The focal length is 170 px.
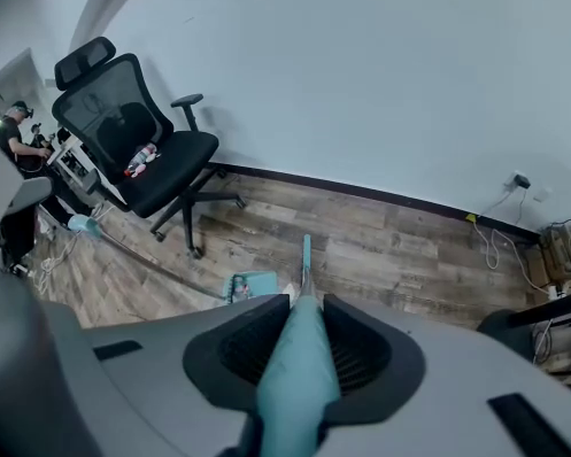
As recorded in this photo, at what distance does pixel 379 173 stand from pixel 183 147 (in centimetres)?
101.3

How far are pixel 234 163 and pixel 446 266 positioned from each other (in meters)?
1.447

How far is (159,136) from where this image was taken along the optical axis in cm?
86.6

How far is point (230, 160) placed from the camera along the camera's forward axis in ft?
3.849

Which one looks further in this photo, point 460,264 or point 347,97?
point 460,264

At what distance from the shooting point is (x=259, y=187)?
114.4cm

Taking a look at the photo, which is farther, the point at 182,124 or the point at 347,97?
the point at 182,124

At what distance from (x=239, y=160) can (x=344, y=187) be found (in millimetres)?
724

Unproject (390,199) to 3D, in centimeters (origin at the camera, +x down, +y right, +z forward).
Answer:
(-15.7, 58.7, 85.4)

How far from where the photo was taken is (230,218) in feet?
3.478

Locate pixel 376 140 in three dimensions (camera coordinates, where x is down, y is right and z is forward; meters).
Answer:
(-0.375, 0.384, 0.616)

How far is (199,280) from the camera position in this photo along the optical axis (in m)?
0.898

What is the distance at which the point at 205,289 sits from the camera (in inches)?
24.43

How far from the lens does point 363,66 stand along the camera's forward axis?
39.3cm

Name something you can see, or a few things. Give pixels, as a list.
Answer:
- blue-green broom (300,378)

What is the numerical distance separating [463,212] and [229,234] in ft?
4.476

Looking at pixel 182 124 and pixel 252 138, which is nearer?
pixel 252 138

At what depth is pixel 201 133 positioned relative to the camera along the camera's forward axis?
0.791 meters
